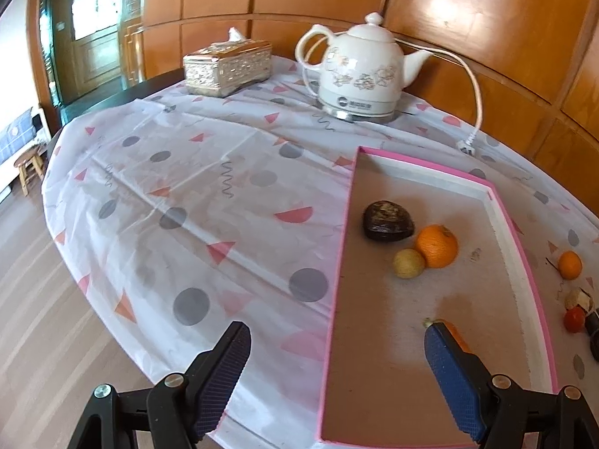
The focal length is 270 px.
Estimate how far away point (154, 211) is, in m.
0.231
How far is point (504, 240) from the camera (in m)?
0.266
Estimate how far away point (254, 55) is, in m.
0.439
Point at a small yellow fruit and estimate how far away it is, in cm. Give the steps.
Location: (409, 264)
Edges: (405, 248), (412, 278)
Size in pixels = √((412 − 405)² + (278 − 248)²) = 31 px
Real size ≈ 2.5 cm
Distance = focal length × real size / size in pixels = 270 × 2.5 / 31 = 21.8 cm
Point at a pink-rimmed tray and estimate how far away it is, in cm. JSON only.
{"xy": [532, 292], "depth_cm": 20.7}
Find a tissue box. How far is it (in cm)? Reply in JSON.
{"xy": [227, 68], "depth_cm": 40.5}
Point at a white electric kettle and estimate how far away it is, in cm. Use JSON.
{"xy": [361, 75], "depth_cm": 36.0}
